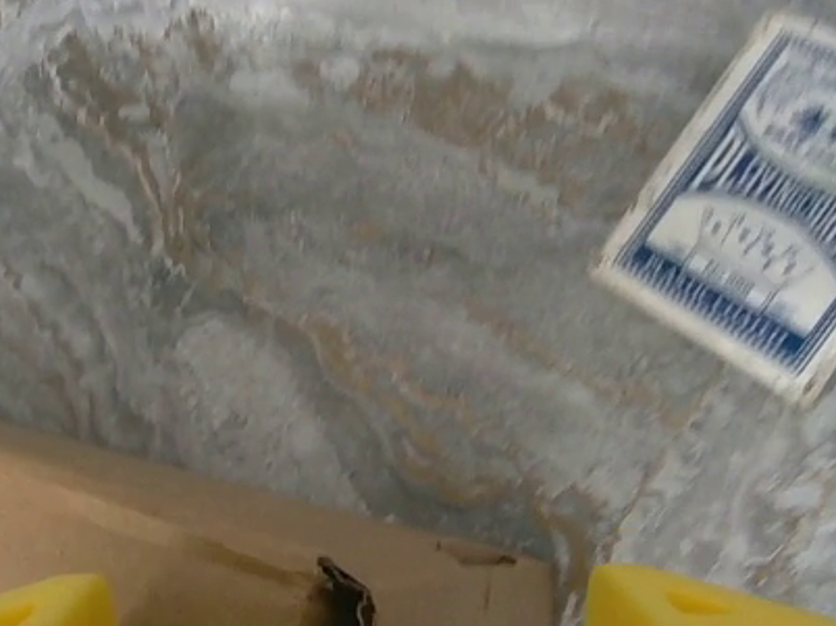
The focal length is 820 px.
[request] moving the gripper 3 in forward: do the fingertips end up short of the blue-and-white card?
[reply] yes
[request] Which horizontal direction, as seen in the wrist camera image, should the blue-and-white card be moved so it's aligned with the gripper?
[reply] left
